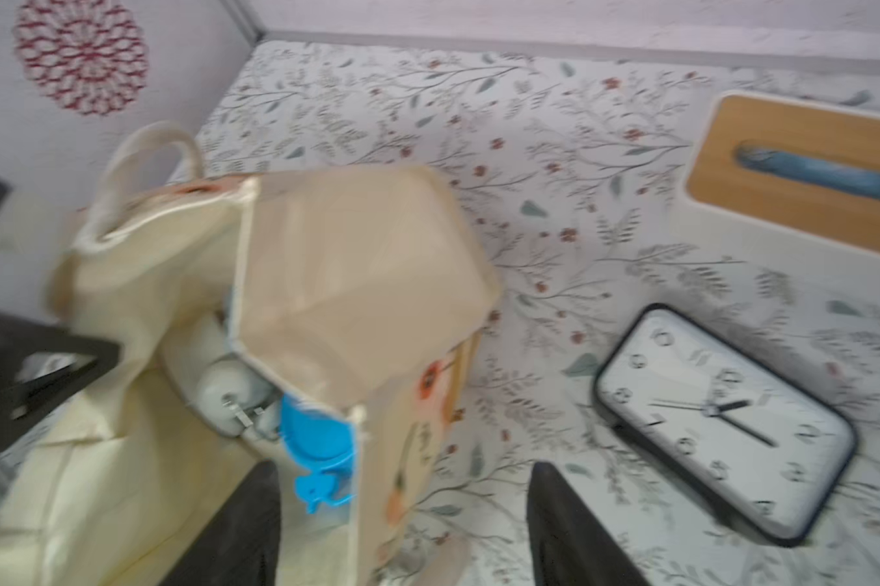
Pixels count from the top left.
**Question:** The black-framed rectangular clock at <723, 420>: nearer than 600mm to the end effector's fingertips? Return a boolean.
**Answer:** true

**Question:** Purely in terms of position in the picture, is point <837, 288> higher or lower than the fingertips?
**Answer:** higher

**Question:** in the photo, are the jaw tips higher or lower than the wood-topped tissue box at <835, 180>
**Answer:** lower

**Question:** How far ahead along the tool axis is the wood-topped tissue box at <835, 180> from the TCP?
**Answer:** 266mm

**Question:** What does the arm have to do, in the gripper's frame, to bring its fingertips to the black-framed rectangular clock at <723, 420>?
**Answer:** 231mm right, then 163mm down, then 169mm forward

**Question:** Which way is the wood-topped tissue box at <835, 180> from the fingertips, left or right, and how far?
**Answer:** 337mm right

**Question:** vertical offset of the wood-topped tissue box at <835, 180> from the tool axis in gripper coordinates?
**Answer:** 25mm down

